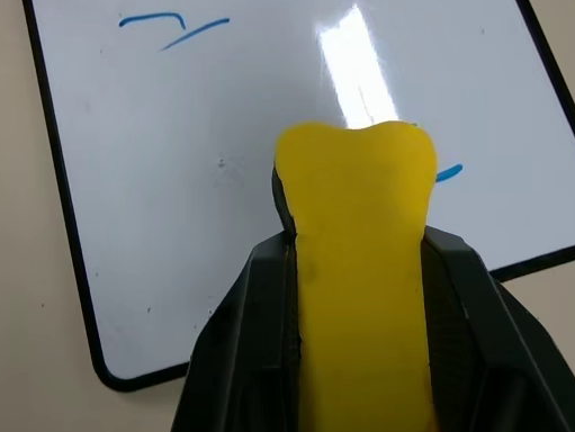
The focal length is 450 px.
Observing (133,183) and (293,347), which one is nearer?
(293,347)

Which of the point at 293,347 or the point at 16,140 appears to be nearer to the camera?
the point at 293,347

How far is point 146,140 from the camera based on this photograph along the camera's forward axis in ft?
0.677

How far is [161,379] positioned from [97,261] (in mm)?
59

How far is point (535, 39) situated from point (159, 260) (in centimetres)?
19.8

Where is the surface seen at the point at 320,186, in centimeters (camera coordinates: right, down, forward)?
(0.7, -0.6, 9.0)

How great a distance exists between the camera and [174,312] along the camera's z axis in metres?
0.195

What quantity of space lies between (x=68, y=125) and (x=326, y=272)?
17.7 cm

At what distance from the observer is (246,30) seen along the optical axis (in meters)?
0.209

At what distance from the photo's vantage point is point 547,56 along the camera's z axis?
0.195m

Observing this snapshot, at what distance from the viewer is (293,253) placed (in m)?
0.087

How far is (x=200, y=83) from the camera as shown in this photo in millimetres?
208

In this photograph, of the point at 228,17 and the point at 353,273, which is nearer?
the point at 353,273

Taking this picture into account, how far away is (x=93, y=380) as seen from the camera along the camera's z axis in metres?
0.201

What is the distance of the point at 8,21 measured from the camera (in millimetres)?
226

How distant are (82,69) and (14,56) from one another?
0.135 feet

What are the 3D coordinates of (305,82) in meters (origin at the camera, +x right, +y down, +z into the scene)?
(0.008, -0.062, 0.204)

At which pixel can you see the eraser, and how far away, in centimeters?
(359, 272), 8.3 centimeters
